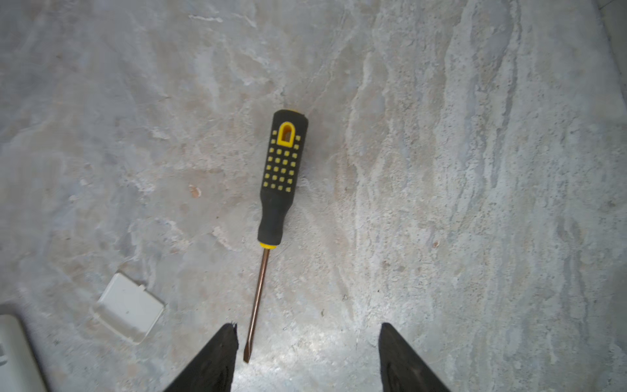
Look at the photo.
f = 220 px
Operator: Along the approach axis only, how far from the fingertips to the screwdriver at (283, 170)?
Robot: about 8.9 cm
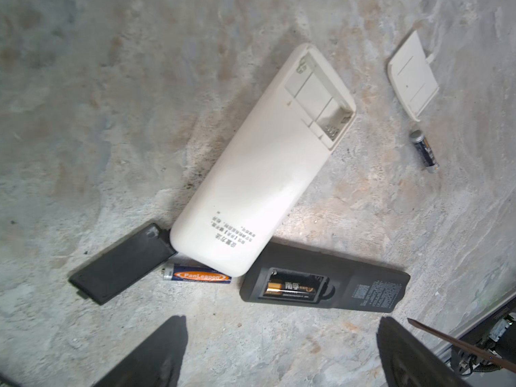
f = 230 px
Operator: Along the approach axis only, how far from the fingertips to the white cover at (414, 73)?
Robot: about 12.6 cm
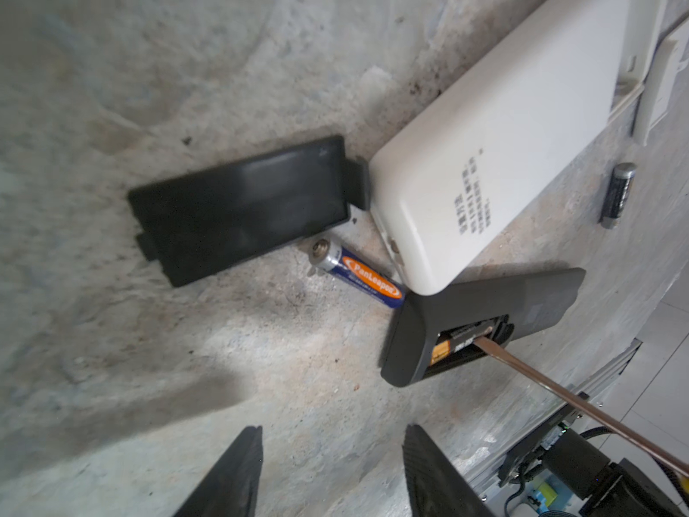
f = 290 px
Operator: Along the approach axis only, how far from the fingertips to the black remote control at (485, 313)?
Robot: about 5.4 cm
